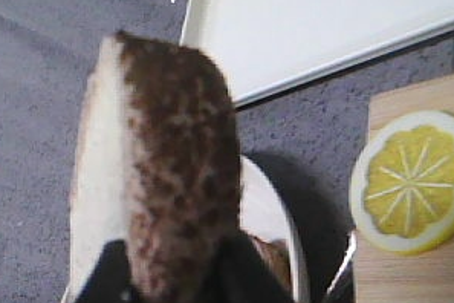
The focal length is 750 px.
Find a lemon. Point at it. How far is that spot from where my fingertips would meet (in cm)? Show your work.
Where the fingertips would meet: at (188, 293), depth ~ 11.7 cm
Lemon: at (416, 176), depth ~ 29.5 cm
Ahead = object depth - fingertip depth = 29.5 - 11.7 = 17.8 cm
Right of the fingertips ~ 9.3 cm
Down from the fingertips ~ 0.3 cm
Straight-line distance = sqrt(ahead**2 + right**2 + down**2) = sqrt(17.8**2 + 9.3**2 + 0.3**2) = 20.1 cm
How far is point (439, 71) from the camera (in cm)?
33.5
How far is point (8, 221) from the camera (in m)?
0.64
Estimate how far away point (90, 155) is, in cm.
15.7
